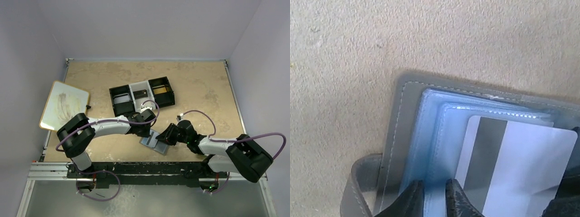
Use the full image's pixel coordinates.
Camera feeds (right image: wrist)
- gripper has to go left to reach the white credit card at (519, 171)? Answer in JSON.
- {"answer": false}
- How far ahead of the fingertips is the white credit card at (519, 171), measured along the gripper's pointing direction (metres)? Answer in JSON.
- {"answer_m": 0.008}
